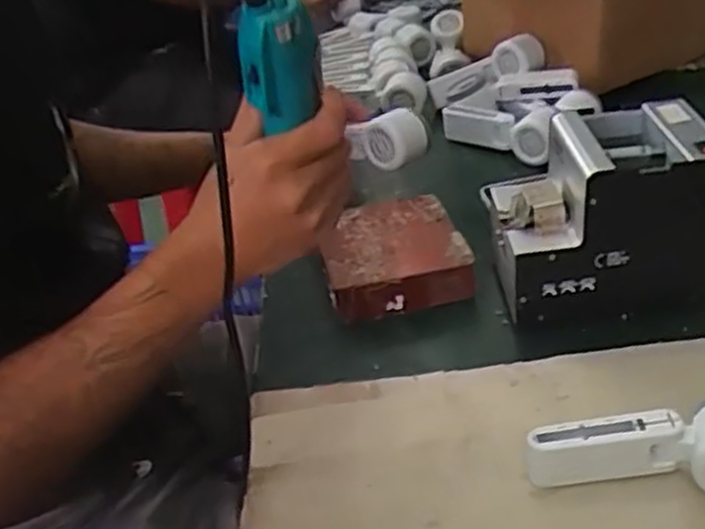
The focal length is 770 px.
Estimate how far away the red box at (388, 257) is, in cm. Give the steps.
Edge pixels: (325, 275), (470, 247)
True span ≈ 14.2 cm
Span in the image = √((470 − 325)² + (275 − 247)²) = 148 px
Distance from the camera = focal length × true span ÷ span in the image = 770 × 14.2 ÷ 148 = 73.9 cm
